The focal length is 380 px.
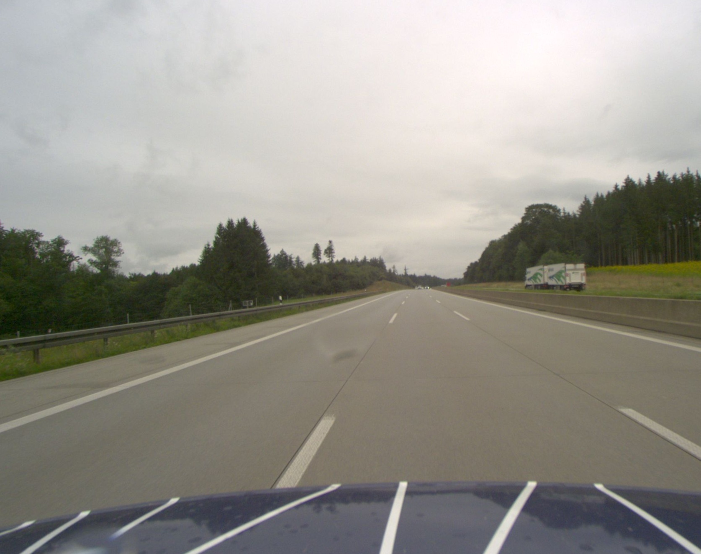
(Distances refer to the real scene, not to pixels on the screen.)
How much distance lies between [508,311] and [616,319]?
791cm

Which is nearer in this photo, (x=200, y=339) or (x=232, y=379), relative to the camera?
(x=232, y=379)

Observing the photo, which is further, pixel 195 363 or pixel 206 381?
pixel 195 363

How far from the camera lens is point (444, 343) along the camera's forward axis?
34.5ft

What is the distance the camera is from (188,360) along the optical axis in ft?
33.7

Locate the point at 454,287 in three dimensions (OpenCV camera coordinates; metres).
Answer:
(20.45, 2.01, 71.61)

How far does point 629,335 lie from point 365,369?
8201 mm

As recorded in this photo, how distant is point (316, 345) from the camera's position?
38.4 ft

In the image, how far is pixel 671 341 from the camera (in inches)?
348

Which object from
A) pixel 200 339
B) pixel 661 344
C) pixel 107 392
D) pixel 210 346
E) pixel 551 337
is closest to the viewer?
pixel 107 392

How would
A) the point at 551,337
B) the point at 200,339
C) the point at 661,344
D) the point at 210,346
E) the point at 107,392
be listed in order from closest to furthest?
the point at 107,392 < the point at 661,344 < the point at 551,337 < the point at 210,346 < the point at 200,339

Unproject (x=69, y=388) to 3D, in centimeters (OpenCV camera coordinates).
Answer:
(-519, 212, 796)

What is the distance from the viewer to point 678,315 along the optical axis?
950 cm

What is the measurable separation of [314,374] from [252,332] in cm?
917

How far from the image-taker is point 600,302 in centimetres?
1394

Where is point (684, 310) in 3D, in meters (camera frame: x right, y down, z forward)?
(9.17, 0.89, 9.23)

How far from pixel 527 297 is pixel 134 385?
22280 millimetres

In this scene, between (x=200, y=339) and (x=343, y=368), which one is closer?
(x=343, y=368)

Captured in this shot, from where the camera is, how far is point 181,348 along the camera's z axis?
12.7 meters

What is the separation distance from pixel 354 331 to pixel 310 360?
6.03 m

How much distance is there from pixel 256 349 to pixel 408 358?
16.0 feet

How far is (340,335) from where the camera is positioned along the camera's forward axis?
45.6 ft

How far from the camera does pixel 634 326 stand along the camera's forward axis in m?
11.4
